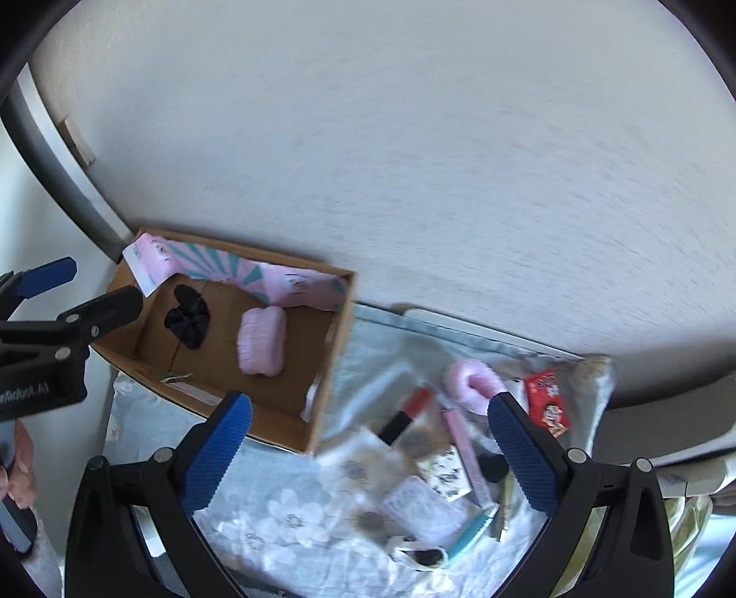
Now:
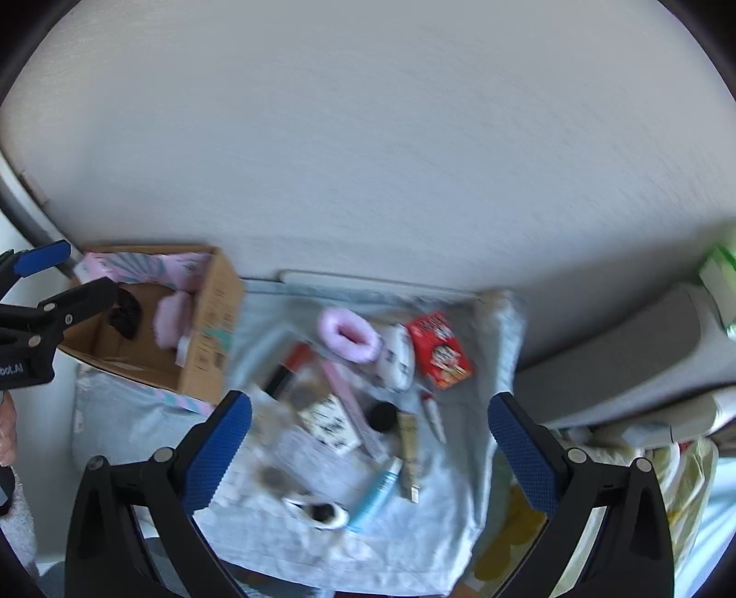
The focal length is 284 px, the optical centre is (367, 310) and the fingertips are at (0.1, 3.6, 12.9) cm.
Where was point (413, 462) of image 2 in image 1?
[508, 507]
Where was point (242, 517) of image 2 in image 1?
[328, 558]
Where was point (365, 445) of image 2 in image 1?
[474, 493]
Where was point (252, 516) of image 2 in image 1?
[341, 557]
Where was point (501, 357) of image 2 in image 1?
[594, 418]
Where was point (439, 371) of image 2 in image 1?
[545, 427]
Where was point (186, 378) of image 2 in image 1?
[312, 436]
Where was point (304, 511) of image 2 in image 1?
[409, 557]
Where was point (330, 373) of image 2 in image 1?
[453, 424]
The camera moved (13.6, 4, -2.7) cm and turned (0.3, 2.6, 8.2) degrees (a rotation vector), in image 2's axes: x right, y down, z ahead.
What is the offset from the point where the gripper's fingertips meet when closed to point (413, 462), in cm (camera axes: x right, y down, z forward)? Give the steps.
Match in image 1: (508, 507)
Lens distortion: too large to triangulate
Depth by eye ≈ 28.2 cm
Right of the camera ≈ 5.2 cm
Down from the camera ≈ 17.1 cm
From the fingertips = (right, down, depth) - fingertips = (5.2, 17.1, 28.2) - (0.1, 3.6, 12.9) = (5.1, 13.5, 15.3) cm
Between the fingers? no
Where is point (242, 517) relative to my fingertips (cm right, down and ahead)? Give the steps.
Match in image 1: (328, 558)
Lens distortion: too large to triangulate
Depth by eye ≈ 23.5 cm
Right of the camera ≈ -14.3 cm
Down from the camera ≈ 23.7 cm
From the fingertips = (right, down, depth) - fingertips = (-14.3, 23.7, 23.5) - (0.1, 3.6, 12.9) = (-14.4, 20.1, 10.6) cm
Between the fingers? no
